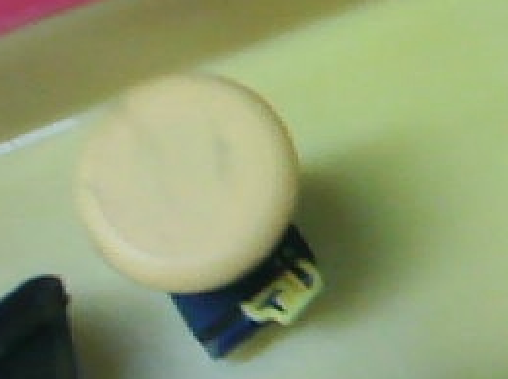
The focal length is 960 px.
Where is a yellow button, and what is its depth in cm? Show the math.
Pixel: (187, 170)
Endpoints: (89, 232), (287, 133)
Apparent span = √((287 - 89)² + (232 - 133)²) = 221 px
Real span ≈ 3.7 cm
Distance = focal length · real span / apparent span = 960 · 3.7 / 221 = 16.1 cm
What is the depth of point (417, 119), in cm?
24.6
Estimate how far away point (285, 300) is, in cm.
19.2
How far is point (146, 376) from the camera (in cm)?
22.0
